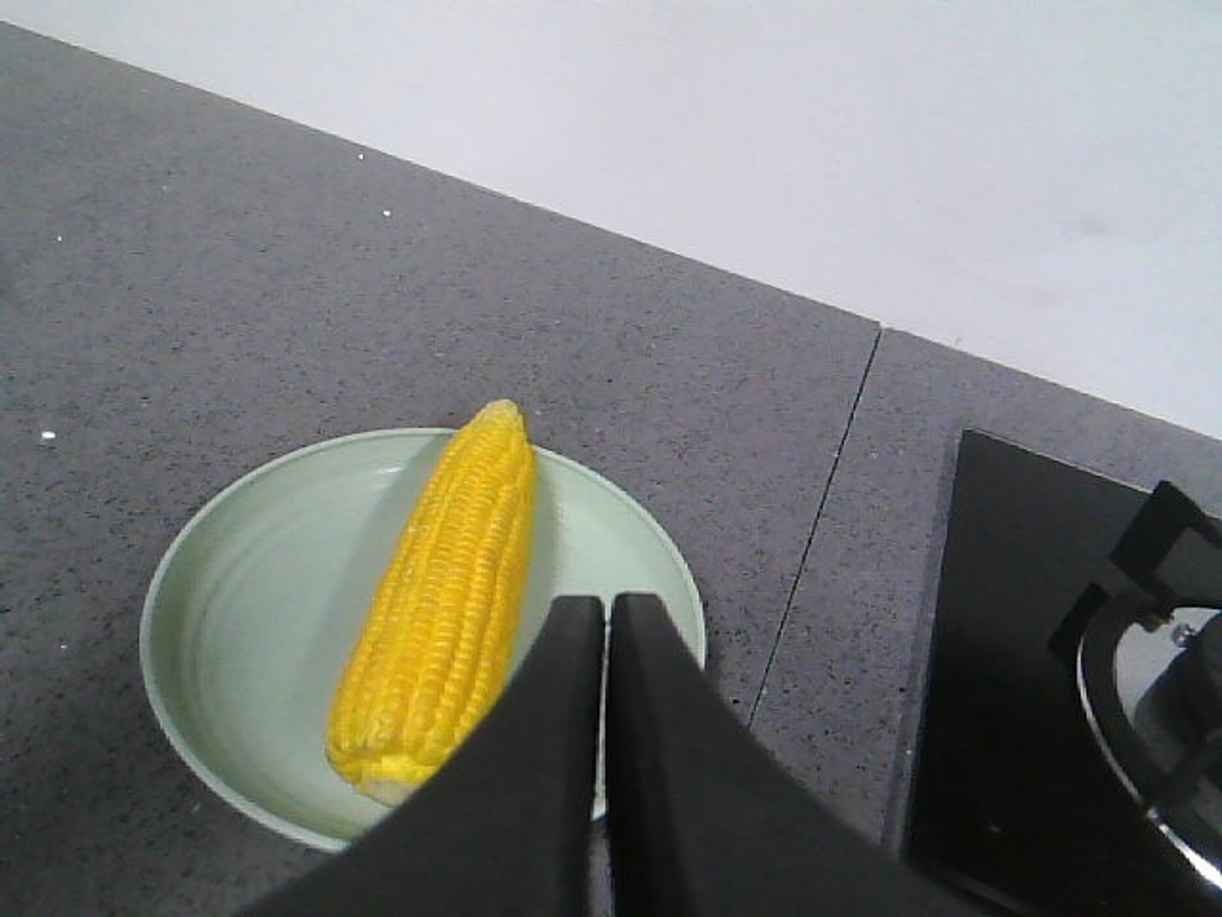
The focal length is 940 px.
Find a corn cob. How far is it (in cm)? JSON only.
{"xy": [430, 654], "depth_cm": 29.3}
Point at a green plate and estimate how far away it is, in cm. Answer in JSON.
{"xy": [260, 591], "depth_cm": 35.0}
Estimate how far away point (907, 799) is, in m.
0.343
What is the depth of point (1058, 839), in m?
0.339
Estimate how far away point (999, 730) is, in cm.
37.3
